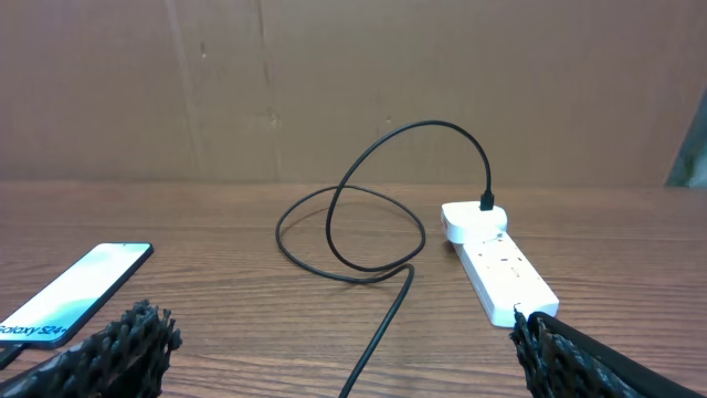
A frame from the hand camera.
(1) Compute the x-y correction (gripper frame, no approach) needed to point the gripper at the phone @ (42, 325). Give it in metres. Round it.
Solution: 0.29m left and 0.18m down
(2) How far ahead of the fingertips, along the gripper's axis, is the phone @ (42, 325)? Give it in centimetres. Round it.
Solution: roughly 18cm
